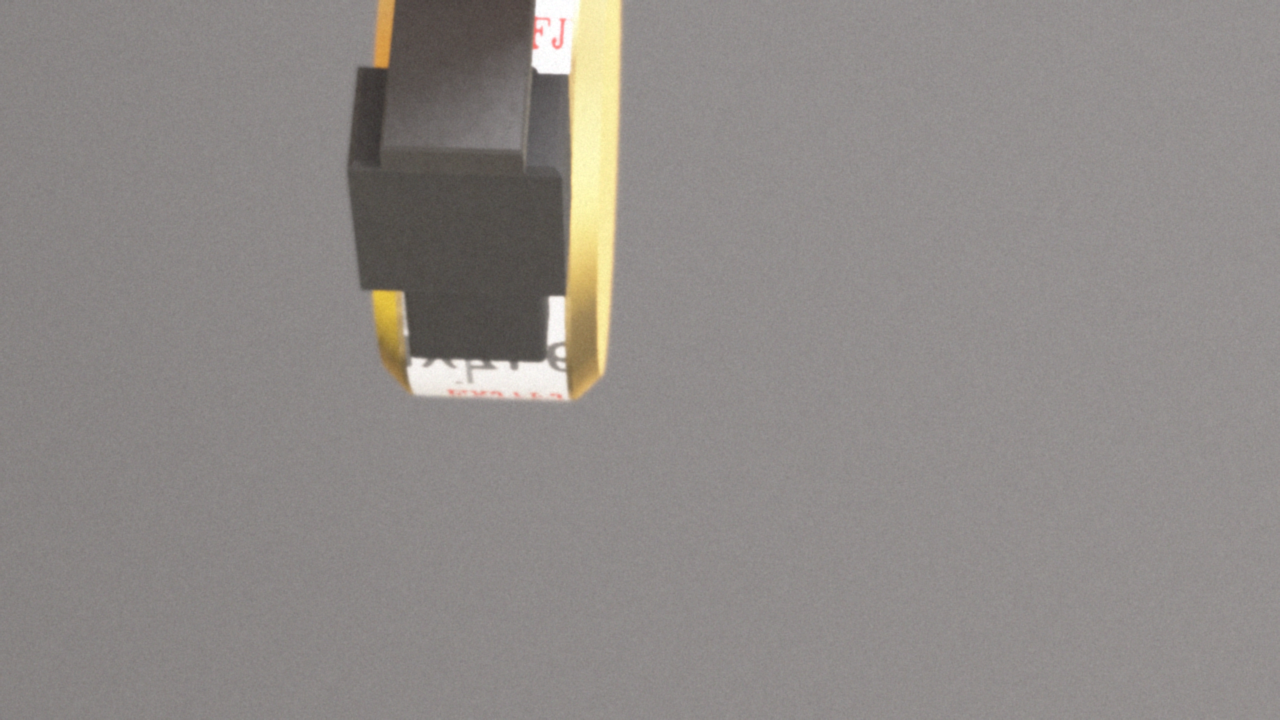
how far away is the point at (368, 25) from the camera in this shot
approx. 37.4 inches
Tell me the distance between the camera and the point at (407, 301).
approx. 21.3 inches
Q: distance between the point at (500, 406) and the point at (930, 604)?
approx. 4.6 inches
Kindly provide the distance between the point at (380, 21) and the point at (407, 301).
approx. 1.8 inches
Taking the point at (380, 21) as the closer one, how much farther is the point at (930, 604)?
approx. 11.6 inches
What's the spatial distance between the point at (144, 330) and the point at (368, 25)?
approx. 4.3 inches
